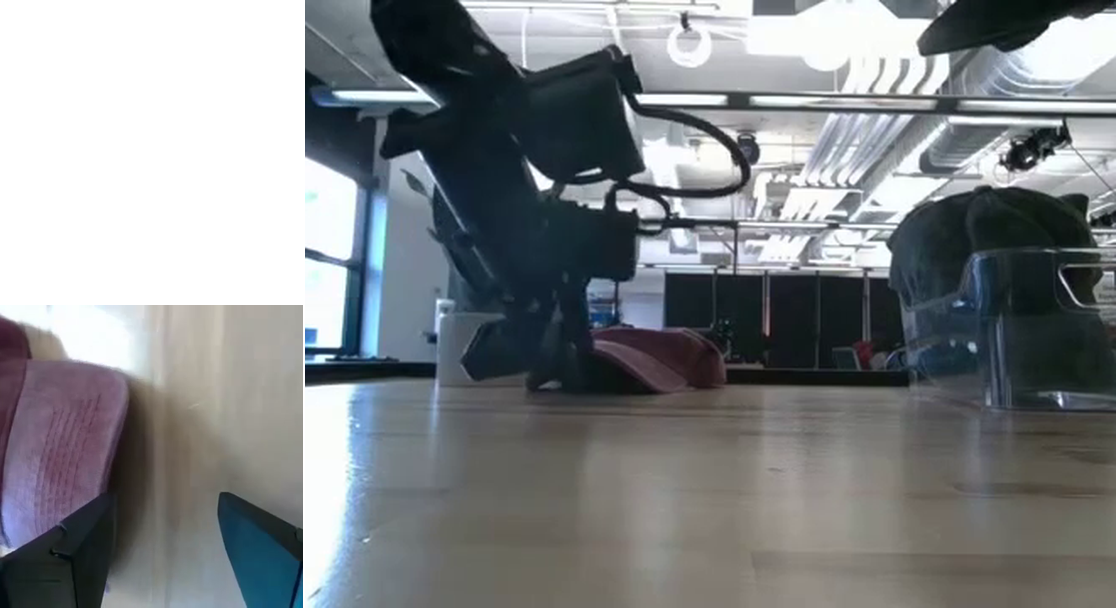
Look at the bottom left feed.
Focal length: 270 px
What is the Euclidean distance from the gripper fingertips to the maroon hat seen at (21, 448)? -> around 3.7 in
